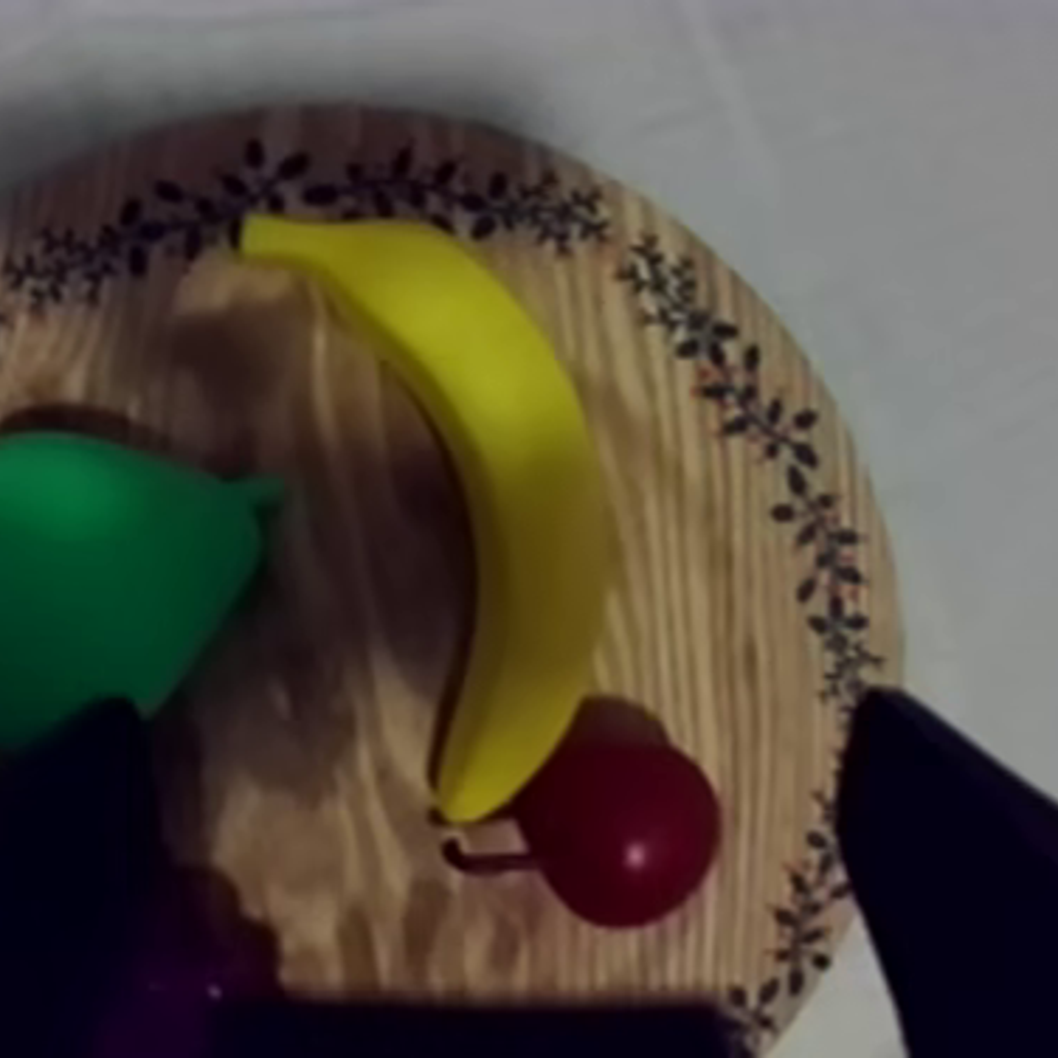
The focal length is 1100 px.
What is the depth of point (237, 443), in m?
0.251
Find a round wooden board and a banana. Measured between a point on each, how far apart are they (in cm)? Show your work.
Round wooden board: at (85, 316), depth ≈ 23.3 cm
Banana: at (445, 324), depth ≈ 23.7 cm
Difference in the image plane ≈ 8.4 cm
Depth difference = 23.7 - 23.3 = 0.4 cm
Distance = sqrt(difference in the image plane^2 + depth difference^2) = sqrt(8.4^2 + 0.4^2) = 8.4 cm
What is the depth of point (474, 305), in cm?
23.7
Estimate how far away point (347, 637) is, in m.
0.261
